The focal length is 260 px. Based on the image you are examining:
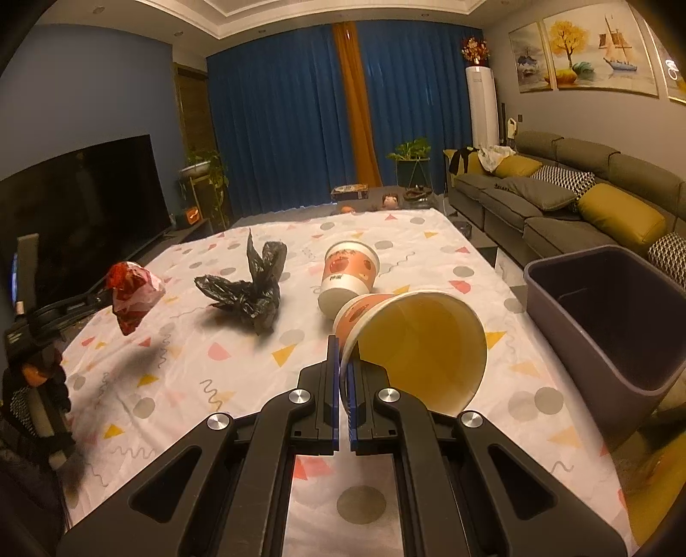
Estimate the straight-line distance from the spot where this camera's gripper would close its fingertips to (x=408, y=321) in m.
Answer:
0.043

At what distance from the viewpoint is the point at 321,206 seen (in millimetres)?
3137

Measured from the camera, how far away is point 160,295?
0.872ft

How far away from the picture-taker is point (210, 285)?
31.4 centimetres

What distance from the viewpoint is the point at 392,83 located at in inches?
95.62

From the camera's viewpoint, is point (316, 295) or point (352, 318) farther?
point (316, 295)

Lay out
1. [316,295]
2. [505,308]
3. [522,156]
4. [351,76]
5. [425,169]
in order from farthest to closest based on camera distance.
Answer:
[351,76]
[522,156]
[425,169]
[316,295]
[505,308]

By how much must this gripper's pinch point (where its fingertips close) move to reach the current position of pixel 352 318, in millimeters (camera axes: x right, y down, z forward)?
(4, -17, 4)

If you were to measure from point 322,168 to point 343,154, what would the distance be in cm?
29.5

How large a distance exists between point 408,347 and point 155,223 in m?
2.084

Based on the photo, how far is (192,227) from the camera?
1.860 m

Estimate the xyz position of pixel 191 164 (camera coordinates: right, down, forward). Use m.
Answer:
(-1.340, -1.036, 1.928)

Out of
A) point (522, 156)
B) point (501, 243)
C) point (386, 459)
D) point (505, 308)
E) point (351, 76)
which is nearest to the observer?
point (386, 459)

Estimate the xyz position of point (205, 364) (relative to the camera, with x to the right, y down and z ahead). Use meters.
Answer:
(-0.150, 0.094, 0.255)

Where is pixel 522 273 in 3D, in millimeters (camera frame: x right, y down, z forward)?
(1108, -41, 1357)

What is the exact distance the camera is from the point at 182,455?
0.164 feet

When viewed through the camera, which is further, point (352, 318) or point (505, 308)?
point (505, 308)

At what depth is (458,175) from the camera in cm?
222.4

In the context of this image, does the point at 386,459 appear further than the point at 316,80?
No

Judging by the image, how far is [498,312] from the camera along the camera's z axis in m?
0.266

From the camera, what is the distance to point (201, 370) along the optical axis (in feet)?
0.813

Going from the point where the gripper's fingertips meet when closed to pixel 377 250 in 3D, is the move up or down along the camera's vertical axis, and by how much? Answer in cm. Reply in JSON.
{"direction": "up", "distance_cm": 8.7}

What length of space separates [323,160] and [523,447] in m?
3.218

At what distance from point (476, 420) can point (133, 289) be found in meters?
0.309

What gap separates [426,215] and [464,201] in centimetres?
192.1

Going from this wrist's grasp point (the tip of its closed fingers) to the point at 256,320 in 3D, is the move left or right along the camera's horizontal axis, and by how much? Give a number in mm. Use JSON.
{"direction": "left", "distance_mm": 91}

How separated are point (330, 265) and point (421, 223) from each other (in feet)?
0.983
